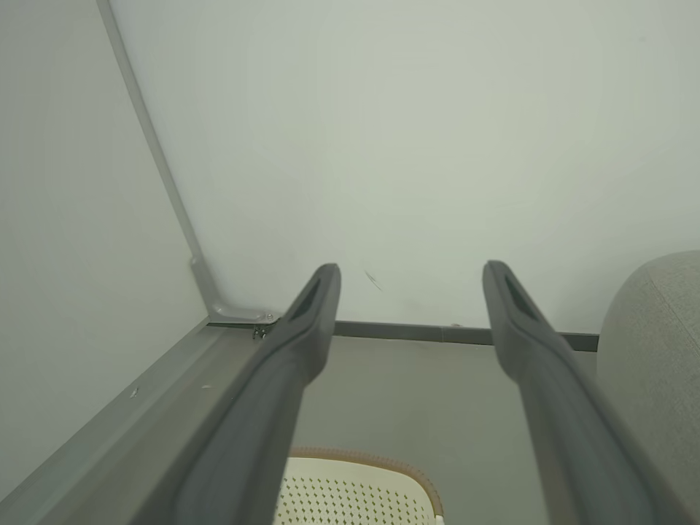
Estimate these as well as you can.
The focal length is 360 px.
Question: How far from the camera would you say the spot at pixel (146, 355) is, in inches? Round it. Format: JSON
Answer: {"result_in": 36}

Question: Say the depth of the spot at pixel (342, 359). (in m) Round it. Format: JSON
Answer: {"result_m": 0.93}

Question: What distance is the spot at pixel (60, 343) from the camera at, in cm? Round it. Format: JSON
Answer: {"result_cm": 74}

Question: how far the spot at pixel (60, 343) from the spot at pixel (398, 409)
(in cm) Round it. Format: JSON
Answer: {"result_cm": 68}

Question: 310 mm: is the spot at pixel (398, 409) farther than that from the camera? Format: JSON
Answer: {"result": true}

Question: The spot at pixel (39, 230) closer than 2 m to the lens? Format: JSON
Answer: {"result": true}

